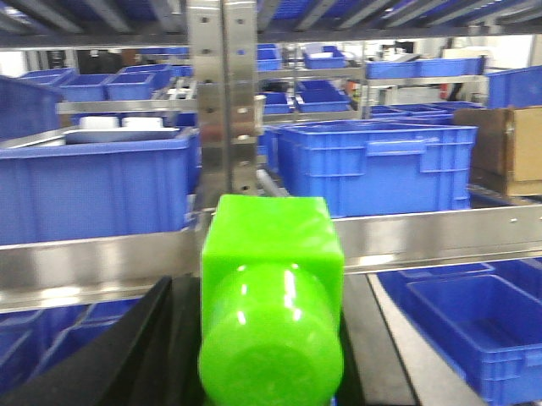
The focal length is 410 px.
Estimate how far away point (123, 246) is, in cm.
65.7
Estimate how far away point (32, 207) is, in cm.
65.4
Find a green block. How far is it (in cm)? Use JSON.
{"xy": [272, 241], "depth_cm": 9.2}
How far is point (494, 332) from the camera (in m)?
1.29
